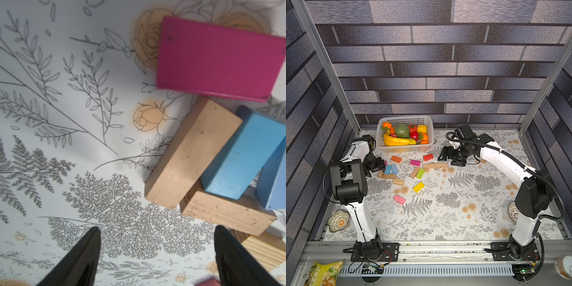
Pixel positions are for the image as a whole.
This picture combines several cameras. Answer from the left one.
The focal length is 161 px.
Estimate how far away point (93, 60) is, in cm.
8.7
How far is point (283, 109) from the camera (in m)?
0.103
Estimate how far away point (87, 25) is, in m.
0.080
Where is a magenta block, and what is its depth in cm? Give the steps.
Location: (221, 59)
Edges: (158, 51), (279, 72)
Span in pixels = √((279 − 158)² + (72 − 51)²) = 123 px
Actual span ≈ 6.0 cm
Distance = focal length × actual span / span in pixels = 161 × 6.0 / 123 = 7.9 cm
